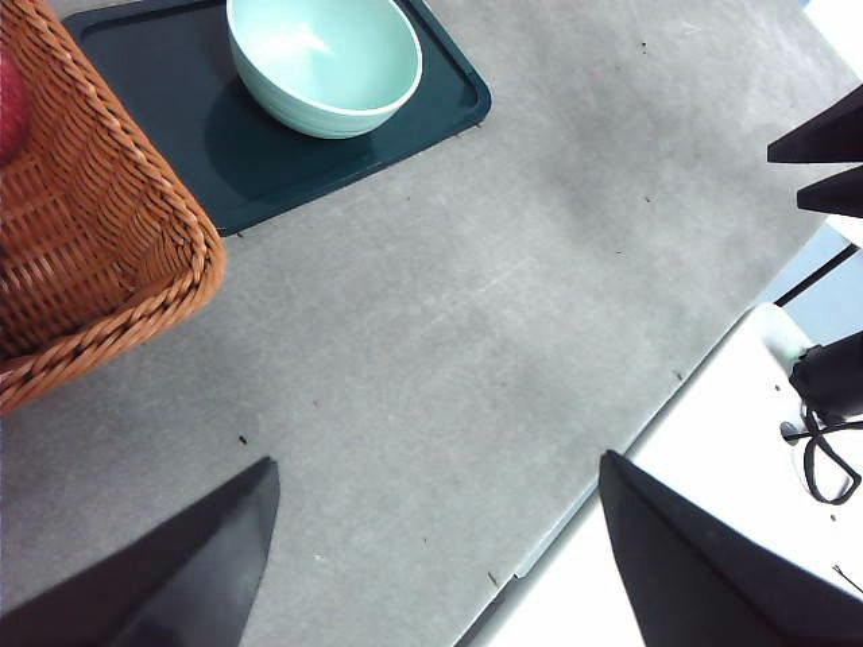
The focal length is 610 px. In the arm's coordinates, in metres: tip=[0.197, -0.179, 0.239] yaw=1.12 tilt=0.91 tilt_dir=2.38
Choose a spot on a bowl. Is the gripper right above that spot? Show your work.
Bowl: at (331, 66)
Spot straight below the gripper: (285, 583)
Offset right in the image: about -0.011 m, after correcting for the viewing angle (in raw pixels, the point is right of the landing spot)
Offset up in the image: about 0.332 m
Image right, in the arm's axes = (cos(yaw), sin(yaw)) = (cos(1.12), sin(1.12)) = (0.436, 0.900)
Image up, in the arm's axes = (-sin(yaw), cos(yaw)) = (-0.900, 0.436)
Move = offset right * image right + offset up * image up = -0.011 * (0.436, 0.900) + 0.332 * (-0.900, 0.436) = (-0.304, 0.135) m
Goal = tip + move = (0.197, -0.179) + (-0.304, 0.135) = (-0.107, -0.044) m
Length of the move = sqrt((-0.304)^2 + 0.135^2) = 0.333 m
Lined up (within 0.02 m)? 0.333 >= 0.02, so no
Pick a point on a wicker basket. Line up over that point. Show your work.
Wicker basket: at (112, 255)
Spot straight below the gripper: (285, 583)
Offset right in the image: about -0.109 m
Offset up in the image: about 0.152 m
Image right, in the arm's axes = (cos(yaw), sin(yaw)) = (cos(1.12), sin(1.12)) = (0.436, 0.900)
Image up, in the arm's axes = (-sin(yaw), cos(yaw)) = (-0.900, 0.436)
Move = offset right * image right + offset up * image up = -0.109 * (0.436, 0.900) + 0.152 * (-0.900, 0.436) = (-0.184, -0.032) m
Goal = tip + move = (0.197, -0.179) + (-0.184, -0.032) = (0.013, -0.211) m
Length of the move = sqrt((-0.184)^2 + (-0.032)^2) = 0.187 m
Lined up before the move (within 0.02 m)? 0.187 >= 0.02, so no
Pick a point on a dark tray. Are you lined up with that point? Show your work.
Dark tray: at (159, 53)
Spot straight below the gripper: (285, 583)
Offset right in the image: about -0.116 m
Offset up in the image: about 0.302 m
Image right, in the arm's axes = (cos(yaw), sin(yaw)) = (cos(1.12), sin(1.12)) = (0.436, 0.900)
Image up, in the arm's axes = (-sin(yaw), cos(yaw)) = (-0.900, 0.436)
Move = offset right * image right + offset up * image up = -0.116 * (0.436, 0.900) + 0.302 * (-0.900, 0.436) = (-0.322, 0.027) m
Goal = tip + move = (0.197, -0.179) + (-0.322, 0.027) = (-0.125, -0.152) m
Length of the move = sqrt((-0.322)^2 + 0.027^2) = 0.323 m
Lined up (within 0.02 m)? 0.323 >= 0.02, so no
